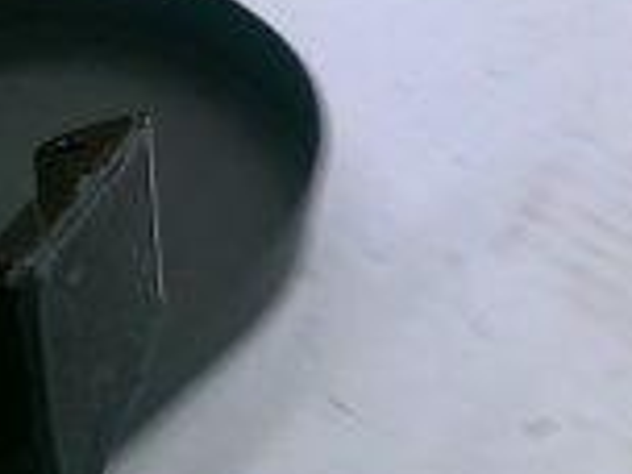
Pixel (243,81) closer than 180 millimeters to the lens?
no
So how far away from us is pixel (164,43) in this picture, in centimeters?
30.0 centimeters
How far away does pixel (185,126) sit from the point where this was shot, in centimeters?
28.4 centimeters
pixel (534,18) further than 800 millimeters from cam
no
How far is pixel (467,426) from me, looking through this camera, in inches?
9.0 inches
